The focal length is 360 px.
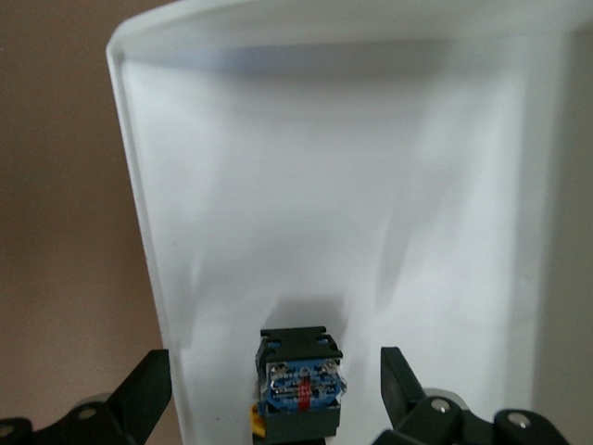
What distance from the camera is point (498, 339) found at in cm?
20.1

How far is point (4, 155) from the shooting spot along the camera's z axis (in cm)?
25.4

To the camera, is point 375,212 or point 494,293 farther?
point 494,293

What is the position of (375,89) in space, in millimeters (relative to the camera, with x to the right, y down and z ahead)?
(34, -59, 157)

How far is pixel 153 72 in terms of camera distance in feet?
0.449

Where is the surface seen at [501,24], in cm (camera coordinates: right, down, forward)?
(9.1, -8.9, 15.9)

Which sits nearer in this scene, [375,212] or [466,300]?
[375,212]

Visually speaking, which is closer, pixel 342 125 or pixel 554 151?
pixel 342 125

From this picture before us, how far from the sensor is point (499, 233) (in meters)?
0.186

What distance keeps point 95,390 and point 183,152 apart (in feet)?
0.850

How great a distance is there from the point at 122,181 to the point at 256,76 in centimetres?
17.7

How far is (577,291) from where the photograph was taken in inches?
7.81

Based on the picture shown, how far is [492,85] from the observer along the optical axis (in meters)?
0.168

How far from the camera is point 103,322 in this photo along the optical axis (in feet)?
0.953

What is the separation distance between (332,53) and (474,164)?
87 mm

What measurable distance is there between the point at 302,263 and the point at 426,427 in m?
0.088

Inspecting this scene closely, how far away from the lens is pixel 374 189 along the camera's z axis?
0.167m
